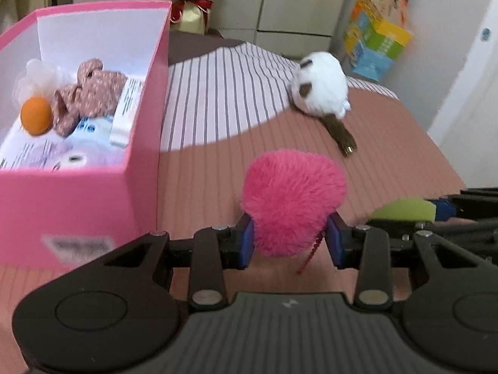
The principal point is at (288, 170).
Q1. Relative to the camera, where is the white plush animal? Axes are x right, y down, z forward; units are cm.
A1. [3.8, -7.2, 33.3]

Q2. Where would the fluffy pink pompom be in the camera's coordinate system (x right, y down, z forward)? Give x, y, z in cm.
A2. [0.2, 2.0, 13.6]

